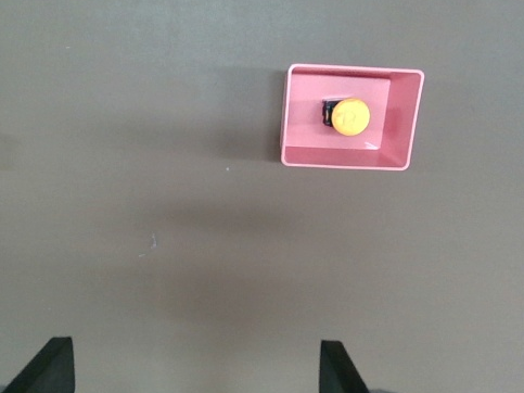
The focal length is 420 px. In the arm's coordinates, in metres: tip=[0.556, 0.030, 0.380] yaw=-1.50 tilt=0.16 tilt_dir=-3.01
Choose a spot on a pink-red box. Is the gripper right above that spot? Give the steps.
Pink-red box: pixel (391, 90)
Going straight down, the gripper lands at: (213, 162)
Error right in the image: about 0.216 m
Error up in the image: about 0.088 m
Image right, in the arm's axes = (cos(yaw), sin(yaw)) = (cos(-1.50), sin(-1.50)) = (0.071, -0.997)
Image up, in the arm's axes = (-sin(yaw), cos(yaw)) = (0.997, 0.071)
Move = error right * image right + error up * image up = 0.216 * (0.071, -0.997) + 0.088 * (0.997, 0.071) = (0.103, -0.209) m
Target = tip + move = (0.556, 0.030) + (0.103, -0.209) = (0.659, -0.179) m
Distance to move = sqrt(0.103^2 + (-0.209)^2) = 0.233 m
Lined up (within 0.02 m)? 0.233 >= 0.02, so no
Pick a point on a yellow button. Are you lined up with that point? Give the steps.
Yellow button: pixel (349, 114)
Going straight down, the gripper lands at: (213, 162)
Error right in the image: about 0.144 m
Error up in the image: about 0.066 m
Image right, in the arm's axes = (cos(yaw), sin(yaw)) = (cos(-1.50), sin(-1.50)) = (0.071, -0.997)
Image up, in the arm's axes = (-sin(yaw), cos(yaw)) = (0.997, 0.071)
Move = error right * image right + error up * image up = 0.144 * (0.071, -0.997) + 0.066 * (0.997, 0.071) = (0.076, -0.139) m
Target = tip + move = (0.556, 0.030) + (0.076, -0.139) = (0.632, -0.109) m
Distance to move = sqrt(0.076^2 + (-0.139)^2) = 0.158 m
Lined up (within 0.02 m)? 0.158 >= 0.02, so no
